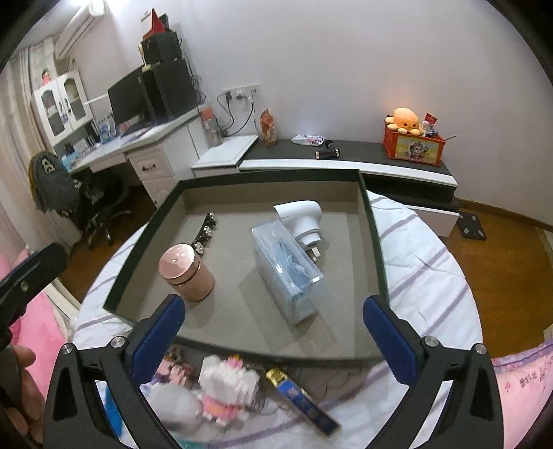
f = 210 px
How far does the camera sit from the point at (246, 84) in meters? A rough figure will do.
approximately 1.04 m

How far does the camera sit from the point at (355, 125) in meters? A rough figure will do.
approximately 1.07 m

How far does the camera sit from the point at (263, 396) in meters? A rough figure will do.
approximately 0.15 m

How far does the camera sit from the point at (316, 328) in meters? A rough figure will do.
approximately 0.19 m

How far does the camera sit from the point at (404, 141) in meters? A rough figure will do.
approximately 0.85 m

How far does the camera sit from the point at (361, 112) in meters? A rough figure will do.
approximately 1.00 m

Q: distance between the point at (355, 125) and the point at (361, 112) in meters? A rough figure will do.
approximately 0.09 m

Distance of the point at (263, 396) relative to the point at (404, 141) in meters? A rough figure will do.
approximately 1.16 m

